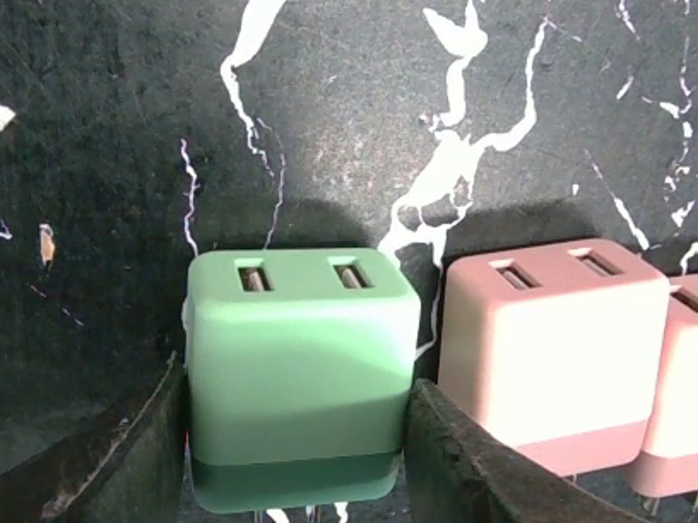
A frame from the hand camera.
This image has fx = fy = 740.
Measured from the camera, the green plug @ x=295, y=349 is 13.0cm away.
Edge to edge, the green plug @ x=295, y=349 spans 4.1cm.
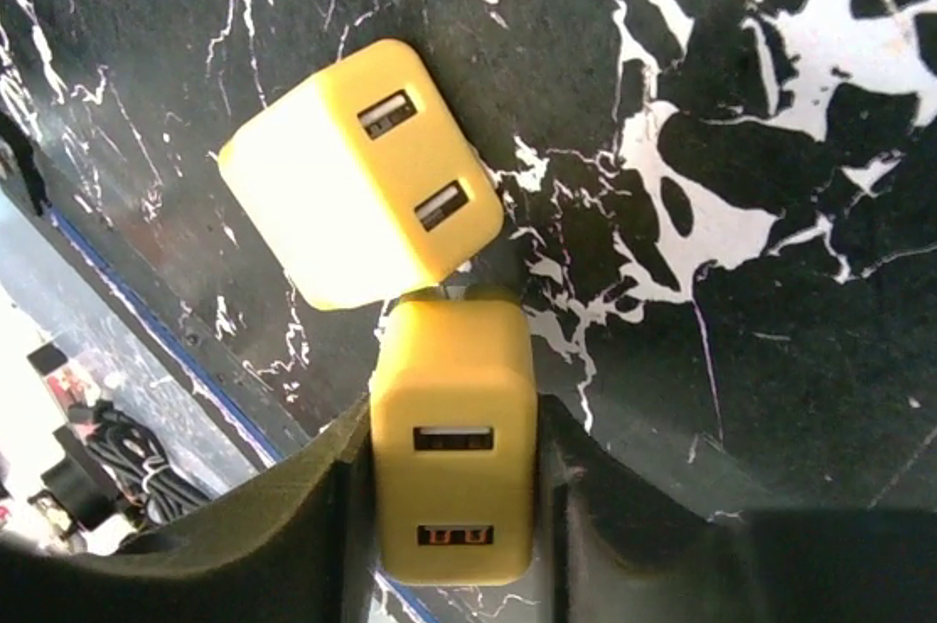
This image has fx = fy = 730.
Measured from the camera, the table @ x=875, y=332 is 10.2cm away.
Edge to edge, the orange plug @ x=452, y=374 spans 2.7cm.
